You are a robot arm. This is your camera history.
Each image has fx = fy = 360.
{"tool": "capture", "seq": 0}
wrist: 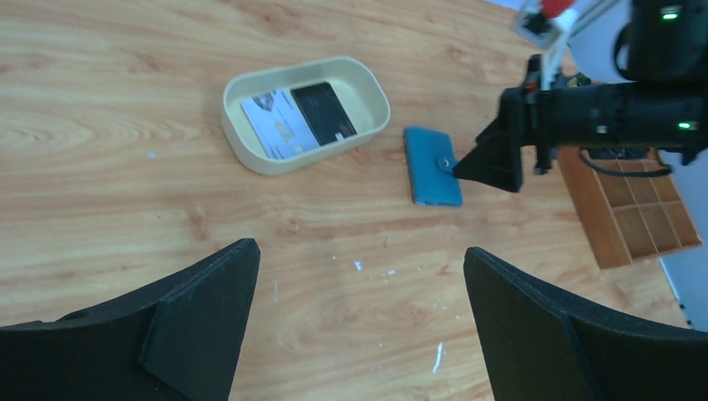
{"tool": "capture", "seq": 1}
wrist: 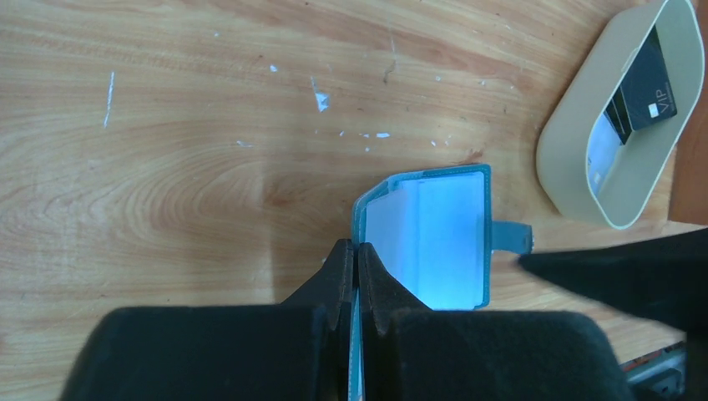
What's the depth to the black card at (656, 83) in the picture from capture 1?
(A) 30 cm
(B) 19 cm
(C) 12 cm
(A) 30 cm
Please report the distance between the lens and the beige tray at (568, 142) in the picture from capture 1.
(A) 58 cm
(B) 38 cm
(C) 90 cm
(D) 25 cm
(D) 25 cm
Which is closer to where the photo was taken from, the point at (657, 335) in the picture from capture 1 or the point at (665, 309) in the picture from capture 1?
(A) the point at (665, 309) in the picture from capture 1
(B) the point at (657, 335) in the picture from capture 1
(A) the point at (665, 309) in the picture from capture 1
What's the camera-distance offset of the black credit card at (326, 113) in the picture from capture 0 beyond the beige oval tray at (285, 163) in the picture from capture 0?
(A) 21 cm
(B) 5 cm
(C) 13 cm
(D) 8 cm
(D) 8 cm
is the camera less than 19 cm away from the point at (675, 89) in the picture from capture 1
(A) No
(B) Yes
(A) No
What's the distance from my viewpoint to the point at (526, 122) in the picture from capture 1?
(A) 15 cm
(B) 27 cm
(B) 27 cm
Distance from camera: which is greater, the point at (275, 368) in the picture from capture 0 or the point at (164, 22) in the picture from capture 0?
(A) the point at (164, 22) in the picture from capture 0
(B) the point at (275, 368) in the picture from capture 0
(A) the point at (164, 22) in the picture from capture 0
